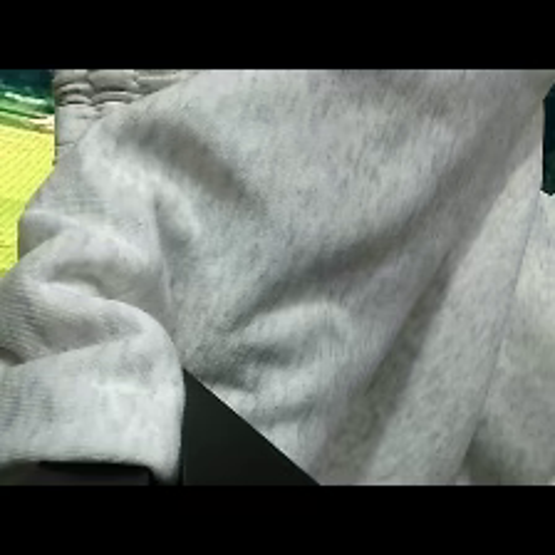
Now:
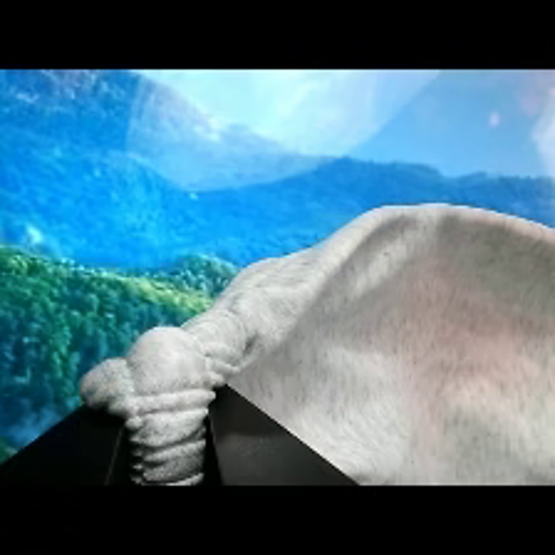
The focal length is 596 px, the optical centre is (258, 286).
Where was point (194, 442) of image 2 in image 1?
moved
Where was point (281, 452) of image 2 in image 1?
on the gripper
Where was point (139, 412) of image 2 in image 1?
moved
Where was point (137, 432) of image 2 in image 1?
moved
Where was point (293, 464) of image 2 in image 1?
on the gripper
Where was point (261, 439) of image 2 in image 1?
on the gripper
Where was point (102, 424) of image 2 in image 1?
on the gripper
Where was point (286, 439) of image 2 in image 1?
on the gripper
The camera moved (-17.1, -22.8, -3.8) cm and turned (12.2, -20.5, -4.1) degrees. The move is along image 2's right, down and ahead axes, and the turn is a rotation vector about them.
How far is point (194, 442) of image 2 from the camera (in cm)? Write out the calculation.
In image 1: it moved, so can't triangulate
Depth by eye ≈ 12.3 cm
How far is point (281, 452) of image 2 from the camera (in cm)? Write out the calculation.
In image 1: it moves with the camera, so can't triangulate
Depth by eye ≈ 11.1 cm
